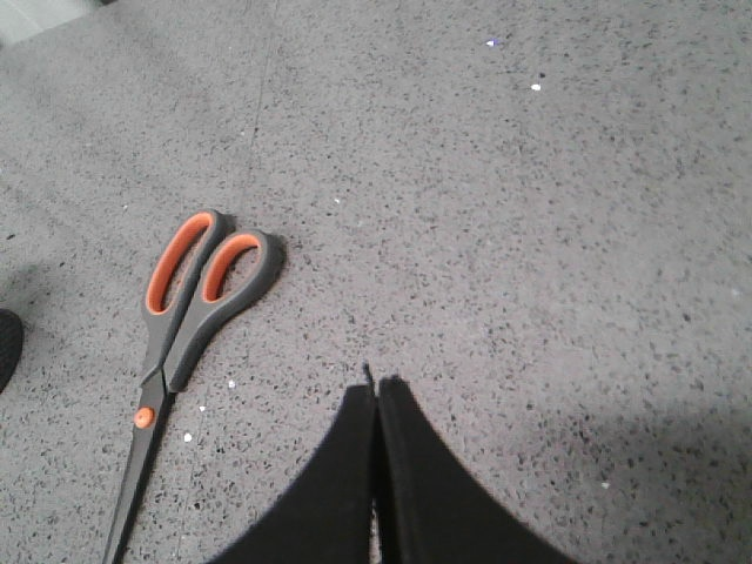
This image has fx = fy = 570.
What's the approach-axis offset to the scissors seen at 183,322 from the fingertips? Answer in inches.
7

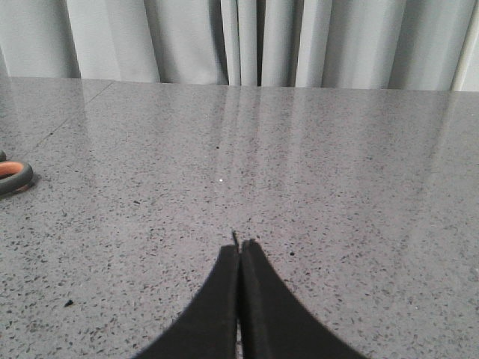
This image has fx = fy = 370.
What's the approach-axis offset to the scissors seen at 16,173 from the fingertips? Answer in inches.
7

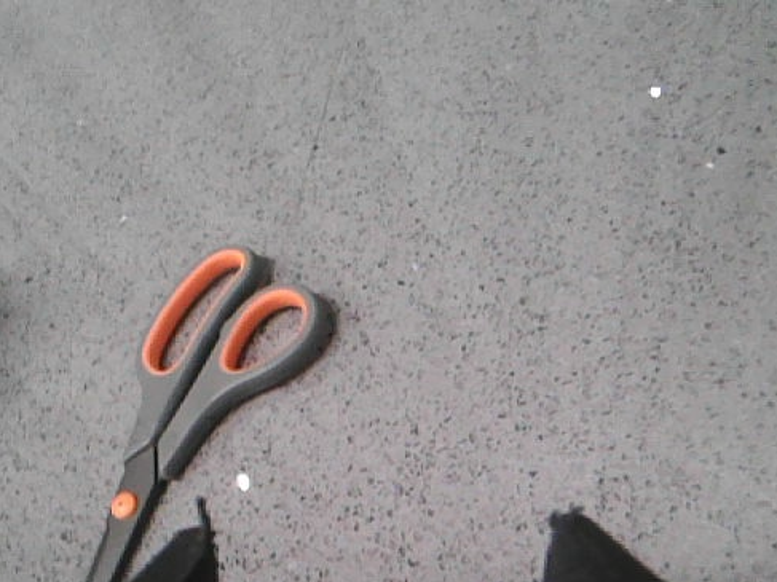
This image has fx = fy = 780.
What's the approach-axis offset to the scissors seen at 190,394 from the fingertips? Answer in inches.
7

